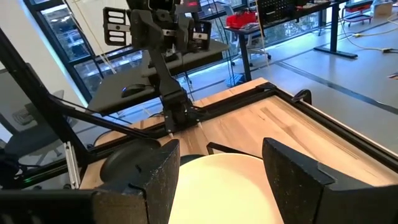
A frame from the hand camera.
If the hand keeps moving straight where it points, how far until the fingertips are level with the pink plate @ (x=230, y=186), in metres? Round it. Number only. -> 0.12
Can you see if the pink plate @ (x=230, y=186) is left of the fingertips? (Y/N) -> N
